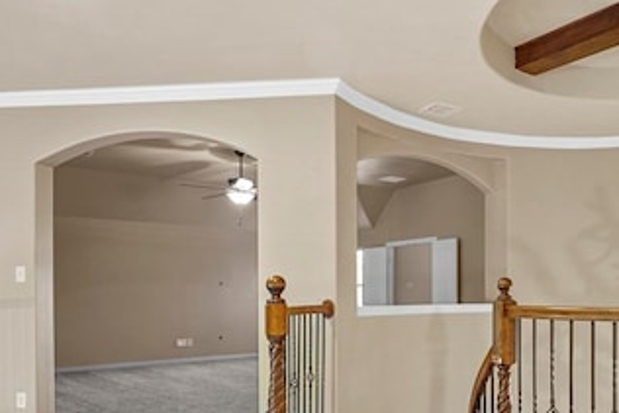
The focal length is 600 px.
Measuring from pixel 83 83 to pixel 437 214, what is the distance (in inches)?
231

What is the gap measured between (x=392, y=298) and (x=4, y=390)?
637cm

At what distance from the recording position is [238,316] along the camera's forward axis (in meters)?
10.5

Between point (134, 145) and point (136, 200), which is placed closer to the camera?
point (134, 145)

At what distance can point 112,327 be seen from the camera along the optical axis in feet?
30.6

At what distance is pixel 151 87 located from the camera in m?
4.75

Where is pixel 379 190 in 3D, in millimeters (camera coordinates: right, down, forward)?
(1223, -243, 10249)

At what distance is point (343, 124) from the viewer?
4608 millimetres

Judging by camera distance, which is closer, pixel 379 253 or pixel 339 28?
pixel 339 28

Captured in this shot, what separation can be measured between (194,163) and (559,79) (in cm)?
520

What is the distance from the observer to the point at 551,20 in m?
3.87

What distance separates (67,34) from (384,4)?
189 cm

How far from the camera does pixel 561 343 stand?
553 cm

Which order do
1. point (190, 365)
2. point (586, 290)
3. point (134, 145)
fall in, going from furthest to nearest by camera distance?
point (190, 365) → point (134, 145) → point (586, 290)

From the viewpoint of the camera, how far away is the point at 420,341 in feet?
16.9

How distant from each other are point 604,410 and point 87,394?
5.62 metres

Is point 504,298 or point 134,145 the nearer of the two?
point 504,298

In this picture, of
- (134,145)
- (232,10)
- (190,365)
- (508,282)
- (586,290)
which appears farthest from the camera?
(190,365)

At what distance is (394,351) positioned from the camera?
195 inches

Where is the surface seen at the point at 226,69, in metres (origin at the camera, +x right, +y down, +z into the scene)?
(-0.53, -0.90, 4.33)

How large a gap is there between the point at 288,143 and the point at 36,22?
1.65m

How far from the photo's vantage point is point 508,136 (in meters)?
5.88

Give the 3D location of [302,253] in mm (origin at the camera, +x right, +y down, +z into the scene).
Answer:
(-33, 355, 4398)
